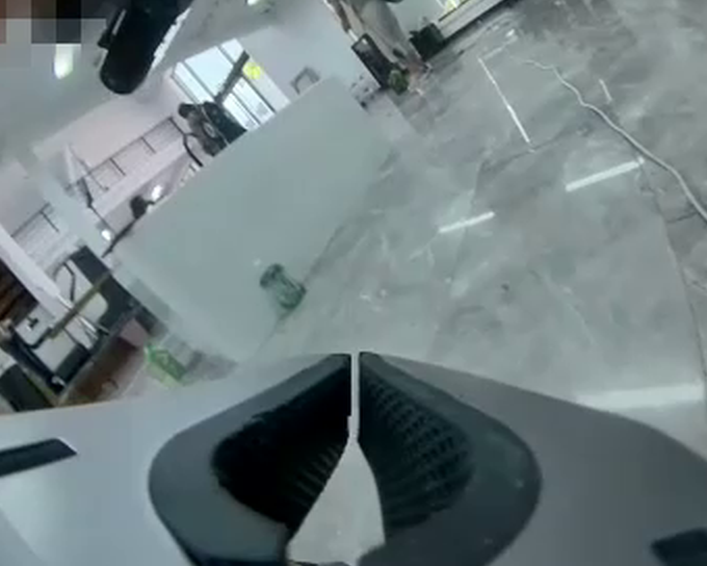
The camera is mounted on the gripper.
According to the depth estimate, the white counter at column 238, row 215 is 107.0 cm from the camera.
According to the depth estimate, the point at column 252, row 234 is 110.5 cm from the camera.
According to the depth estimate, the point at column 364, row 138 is 157.0 cm from the camera.
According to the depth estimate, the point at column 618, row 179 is 47.2 cm from the camera.
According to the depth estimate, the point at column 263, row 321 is 112.0 cm from the camera.
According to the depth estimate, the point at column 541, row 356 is 42.7 cm from the camera.
